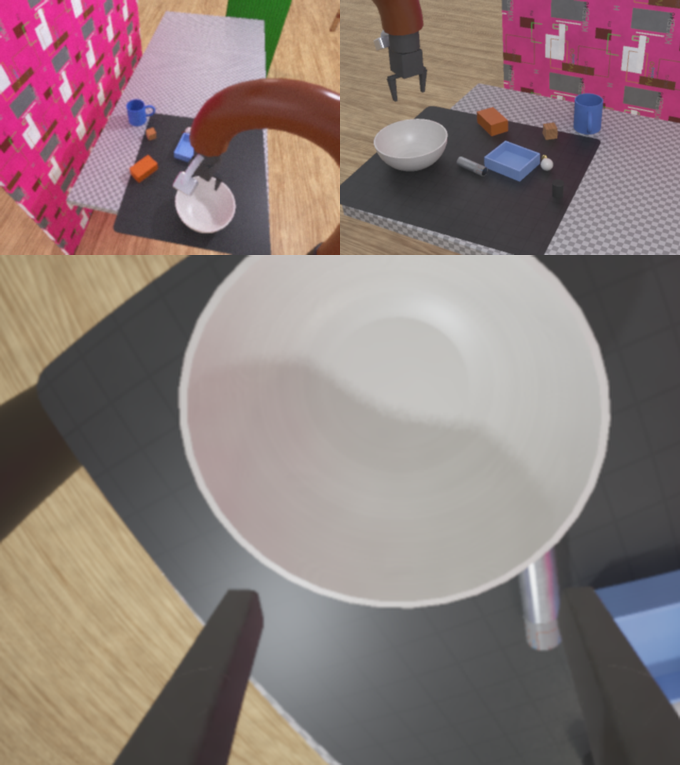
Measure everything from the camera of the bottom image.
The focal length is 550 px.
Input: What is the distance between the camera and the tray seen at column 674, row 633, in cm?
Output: 29.4 cm
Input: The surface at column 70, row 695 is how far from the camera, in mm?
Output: 1641 mm
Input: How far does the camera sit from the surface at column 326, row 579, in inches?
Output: 9.3 in
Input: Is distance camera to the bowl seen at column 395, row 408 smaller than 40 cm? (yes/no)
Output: Yes
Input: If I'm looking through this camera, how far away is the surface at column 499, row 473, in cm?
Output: 23.9 cm
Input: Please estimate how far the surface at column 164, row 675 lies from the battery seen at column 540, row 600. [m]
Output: 1.418 m
